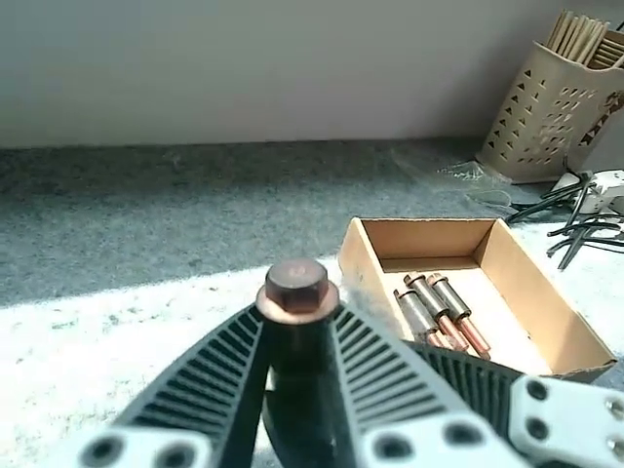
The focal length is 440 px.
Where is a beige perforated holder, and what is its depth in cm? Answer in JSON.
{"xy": [560, 104], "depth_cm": 50.1}
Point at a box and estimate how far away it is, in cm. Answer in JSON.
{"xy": [536, 333], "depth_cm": 36.2}
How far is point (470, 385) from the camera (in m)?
0.118
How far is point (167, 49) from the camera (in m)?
0.408
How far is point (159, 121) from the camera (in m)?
0.453
